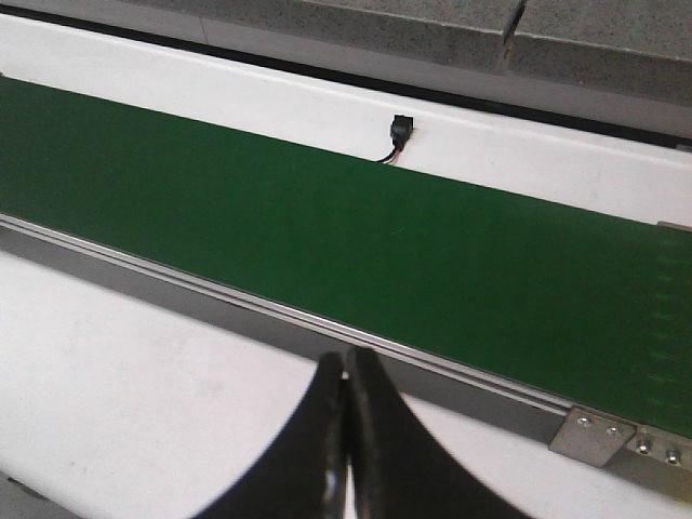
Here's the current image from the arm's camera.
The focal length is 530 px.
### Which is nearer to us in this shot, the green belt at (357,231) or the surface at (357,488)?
the surface at (357,488)

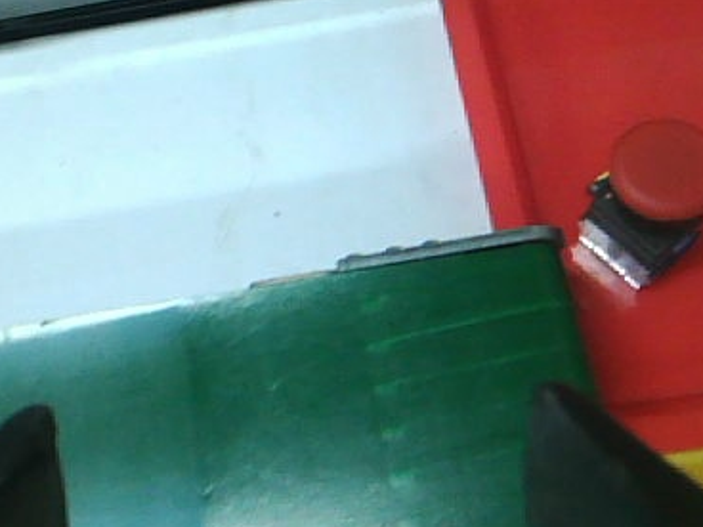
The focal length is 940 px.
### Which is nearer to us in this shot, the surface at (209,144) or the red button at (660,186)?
the red button at (660,186)

